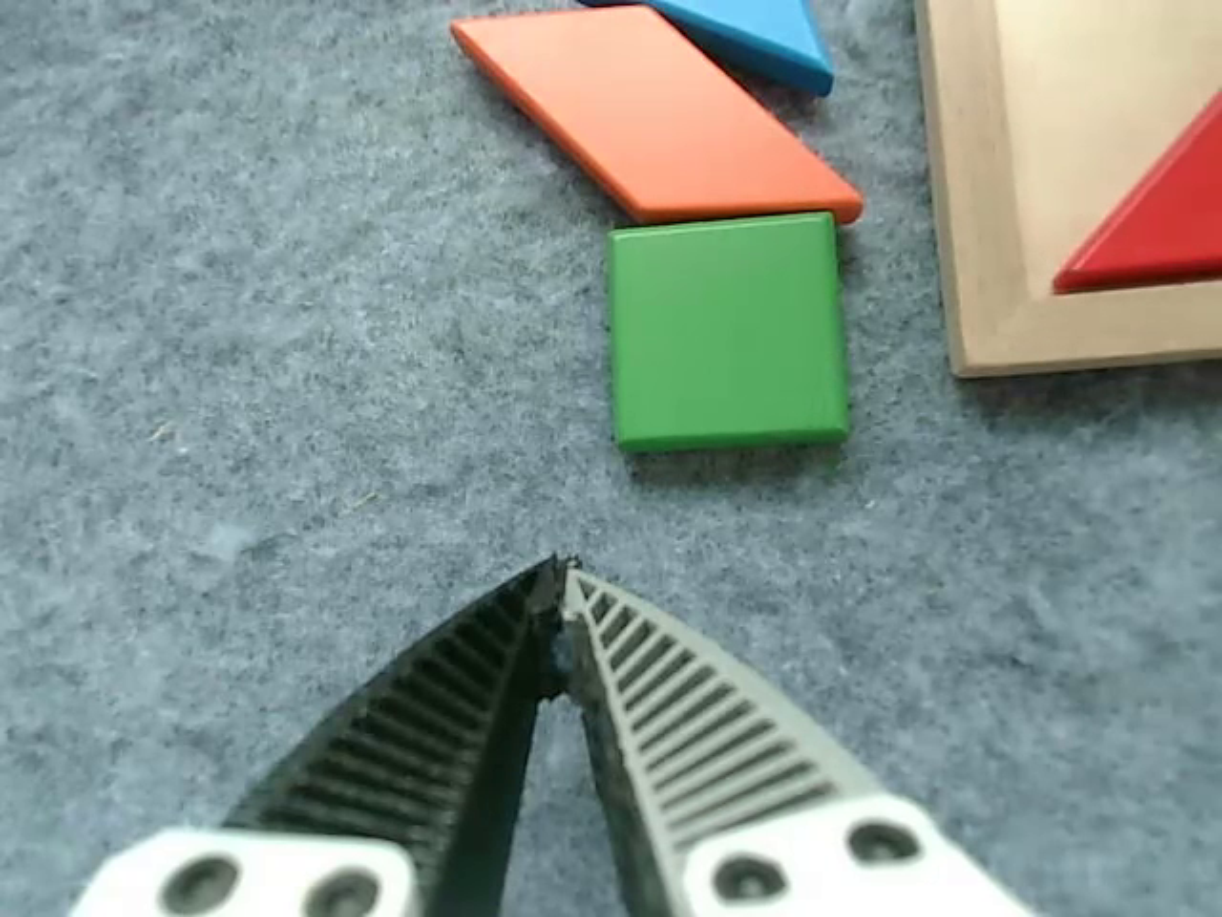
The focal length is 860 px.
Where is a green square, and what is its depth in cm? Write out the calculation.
Pixel: (728, 329)
Endpoints: (614, 339), (841, 326)
Size in the image = sqrt((841 - 614)^2 + (339 - 326)^2) = 227 px
Actual size: about 3.4 cm
Distance from the camera = focal length * actual size / size in the image = 860 * 3.4 / 227 = 12.9 cm
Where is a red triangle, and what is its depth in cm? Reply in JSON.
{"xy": [1159, 237], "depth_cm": 12.3}
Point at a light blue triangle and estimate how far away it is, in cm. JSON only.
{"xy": [766, 37], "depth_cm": 13.5}
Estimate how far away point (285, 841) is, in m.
0.076
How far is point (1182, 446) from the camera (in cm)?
12.7
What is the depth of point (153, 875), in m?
0.072
